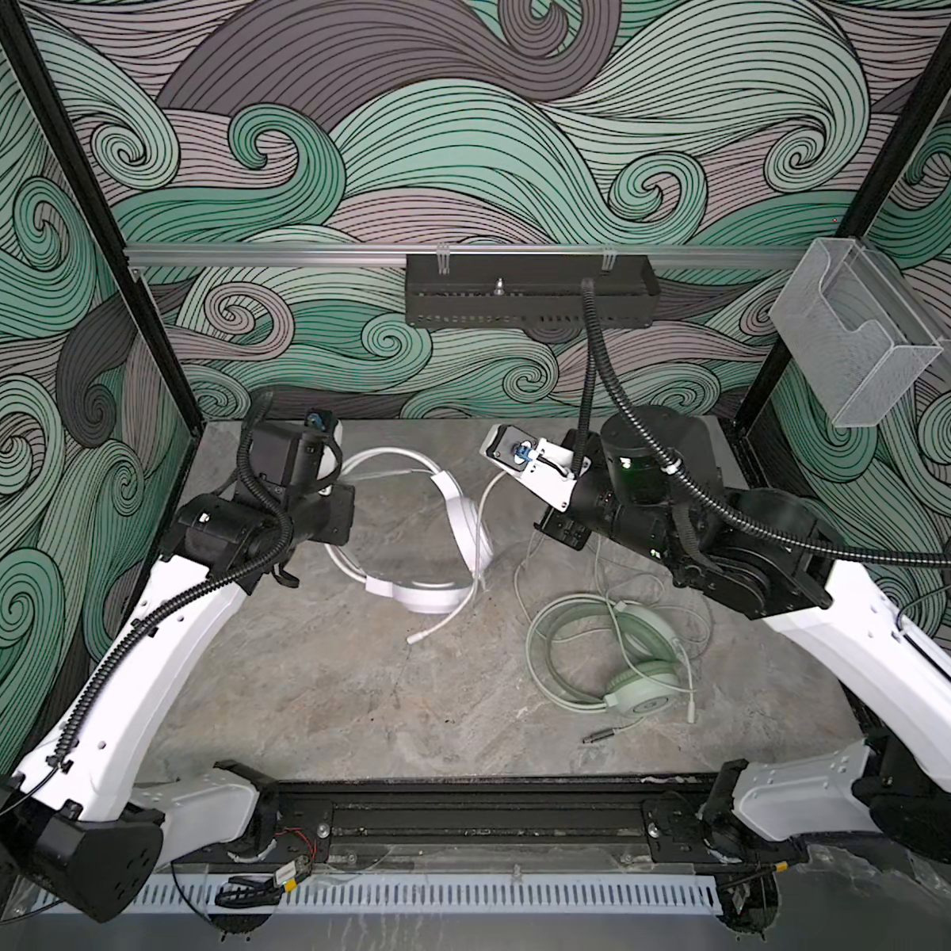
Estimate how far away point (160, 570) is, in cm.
45.5
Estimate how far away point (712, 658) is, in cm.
91.1
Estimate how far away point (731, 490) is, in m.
0.445
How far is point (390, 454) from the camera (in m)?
0.714
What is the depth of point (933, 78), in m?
0.785
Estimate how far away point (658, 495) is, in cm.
41.4
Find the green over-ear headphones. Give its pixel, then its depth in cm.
(647, 685), 78.6 cm
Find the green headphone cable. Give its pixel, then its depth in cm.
(536, 632), 93.1 cm
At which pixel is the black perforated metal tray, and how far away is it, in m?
(540, 291), 0.980 m
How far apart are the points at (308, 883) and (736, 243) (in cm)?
115.5
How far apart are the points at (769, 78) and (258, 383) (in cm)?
100.0
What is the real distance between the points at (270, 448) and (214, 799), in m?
0.356
